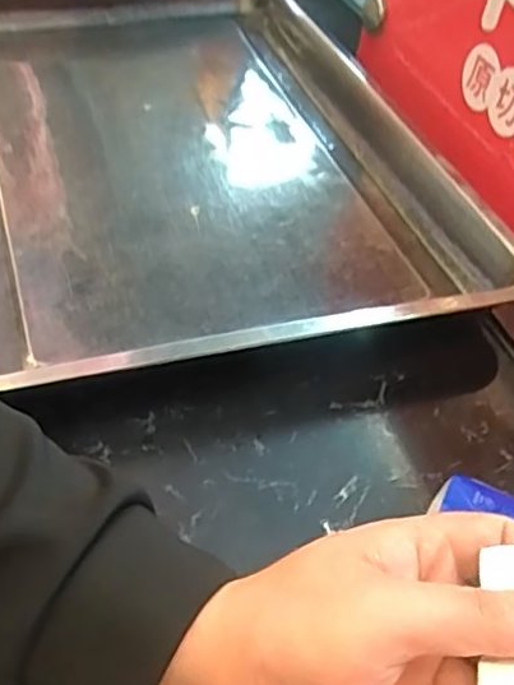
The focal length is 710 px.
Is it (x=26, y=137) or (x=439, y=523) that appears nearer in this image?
(x=439, y=523)

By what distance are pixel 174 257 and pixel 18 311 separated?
0.395 feet

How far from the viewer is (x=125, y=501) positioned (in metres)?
0.29

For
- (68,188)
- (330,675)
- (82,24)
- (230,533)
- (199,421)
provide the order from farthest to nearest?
(82,24) → (68,188) → (199,421) → (230,533) → (330,675)

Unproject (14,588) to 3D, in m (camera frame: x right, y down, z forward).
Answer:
(-0.093, 0.095, 0.267)

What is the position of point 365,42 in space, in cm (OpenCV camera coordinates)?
(10.1, -27.9, 68.6)

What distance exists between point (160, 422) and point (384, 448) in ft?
0.44

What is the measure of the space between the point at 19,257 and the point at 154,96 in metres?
0.24

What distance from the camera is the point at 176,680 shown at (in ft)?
0.84

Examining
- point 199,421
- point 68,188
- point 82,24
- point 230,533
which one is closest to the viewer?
point 230,533

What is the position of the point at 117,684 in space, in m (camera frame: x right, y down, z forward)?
(-0.054, 0.132, 0.268)

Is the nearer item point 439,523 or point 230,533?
point 439,523

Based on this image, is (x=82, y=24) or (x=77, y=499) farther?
(x=82, y=24)

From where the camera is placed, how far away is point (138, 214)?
1.811 feet

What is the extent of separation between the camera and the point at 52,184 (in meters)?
0.56

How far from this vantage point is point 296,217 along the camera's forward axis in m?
0.57

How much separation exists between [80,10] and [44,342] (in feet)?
1.40

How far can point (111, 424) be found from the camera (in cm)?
41.1

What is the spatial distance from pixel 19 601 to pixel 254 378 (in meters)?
0.21

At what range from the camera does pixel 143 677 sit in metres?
0.27

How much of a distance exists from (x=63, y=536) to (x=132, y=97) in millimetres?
493

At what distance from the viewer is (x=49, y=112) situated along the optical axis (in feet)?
2.02

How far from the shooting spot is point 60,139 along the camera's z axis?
1.965ft
